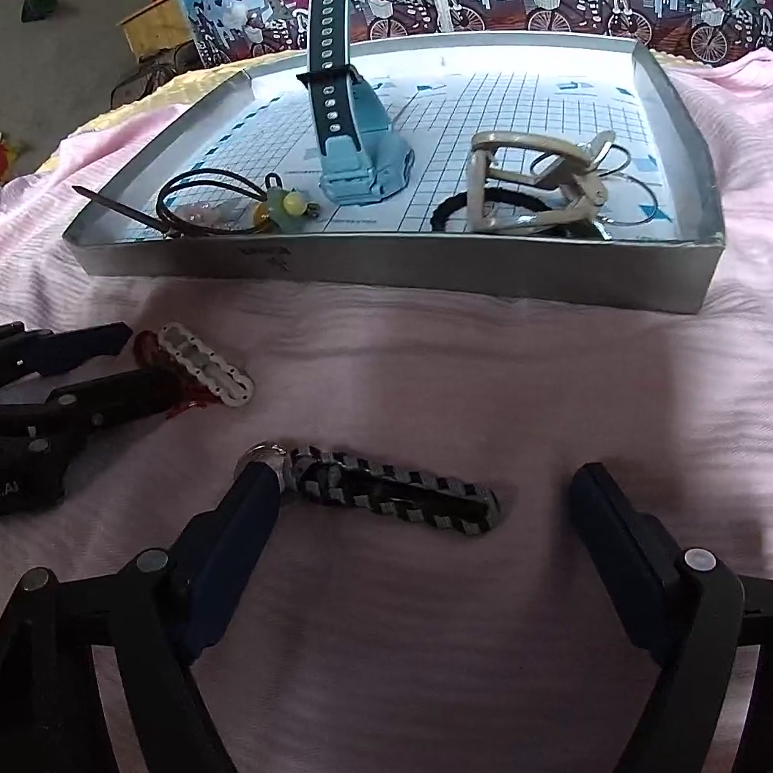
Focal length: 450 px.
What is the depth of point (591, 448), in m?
0.112
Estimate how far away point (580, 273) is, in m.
0.138
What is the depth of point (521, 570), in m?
0.095
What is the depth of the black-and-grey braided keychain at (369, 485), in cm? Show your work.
Actual size ≈ 1.3 cm
Edges: (364, 509), (375, 462)
Size in pixels = √((375 - 364)² + (509 - 462)²) = 48 px
Distance from the camera = focal length · actual size / size in pixels = 450 · 1.3 / 48 = 12.2 cm
